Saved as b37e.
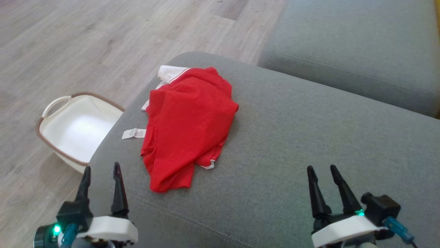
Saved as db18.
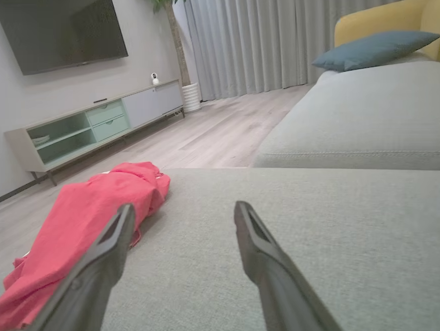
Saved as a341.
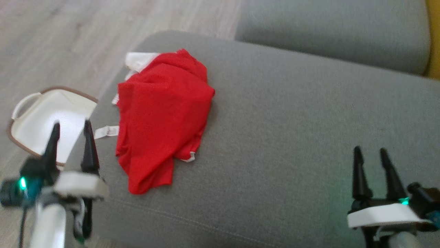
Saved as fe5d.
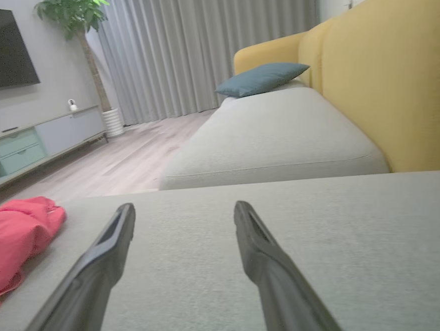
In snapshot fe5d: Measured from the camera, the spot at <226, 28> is 133.7 in away.
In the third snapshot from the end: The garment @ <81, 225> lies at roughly 12.0 in from the camera.
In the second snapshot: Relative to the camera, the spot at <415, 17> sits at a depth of 85.5 in.
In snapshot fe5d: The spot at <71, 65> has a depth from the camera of 120.9 in.
